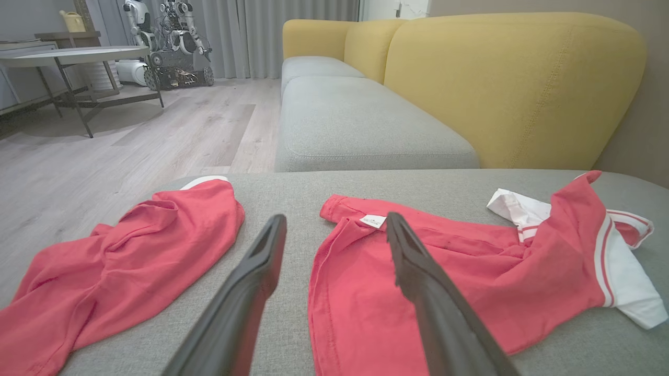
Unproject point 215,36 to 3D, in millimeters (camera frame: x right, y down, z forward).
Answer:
(-1477, -2012, 3089)

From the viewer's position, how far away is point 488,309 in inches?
9.15

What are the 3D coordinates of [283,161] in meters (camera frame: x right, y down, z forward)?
(-0.135, -0.098, 0.670)

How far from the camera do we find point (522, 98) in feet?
2.04

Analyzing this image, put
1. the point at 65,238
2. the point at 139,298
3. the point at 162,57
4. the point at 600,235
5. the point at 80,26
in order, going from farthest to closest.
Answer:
the point at 162,57 > the point at 80,26 > the point at 65,238 > the point at 600,235 > the point at 139,298

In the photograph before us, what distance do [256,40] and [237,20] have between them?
0.31 metres

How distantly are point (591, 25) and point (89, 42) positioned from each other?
331.1 centimetres

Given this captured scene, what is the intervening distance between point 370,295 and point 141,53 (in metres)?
2.17

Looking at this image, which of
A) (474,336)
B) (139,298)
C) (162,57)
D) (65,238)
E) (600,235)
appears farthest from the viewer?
(162,57)

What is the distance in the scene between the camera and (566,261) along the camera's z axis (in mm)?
250

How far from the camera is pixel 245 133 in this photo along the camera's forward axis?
1.67m

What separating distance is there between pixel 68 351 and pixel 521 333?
386 millimetres

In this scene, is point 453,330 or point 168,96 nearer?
point 453,330

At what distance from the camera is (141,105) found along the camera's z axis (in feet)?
6.97

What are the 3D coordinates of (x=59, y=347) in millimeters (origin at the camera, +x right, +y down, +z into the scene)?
(-227, 123, 195)

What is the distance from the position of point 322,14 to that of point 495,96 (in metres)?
3.24

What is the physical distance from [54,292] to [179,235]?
0.410 ft

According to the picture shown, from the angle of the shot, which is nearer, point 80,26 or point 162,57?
point 80,26

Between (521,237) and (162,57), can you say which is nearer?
(521,237)

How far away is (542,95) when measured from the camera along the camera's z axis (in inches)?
23.08

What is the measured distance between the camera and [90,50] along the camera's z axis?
1.49 metres

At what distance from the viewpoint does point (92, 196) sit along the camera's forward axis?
101.4 cm

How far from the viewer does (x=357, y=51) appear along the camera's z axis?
2061 millimetres
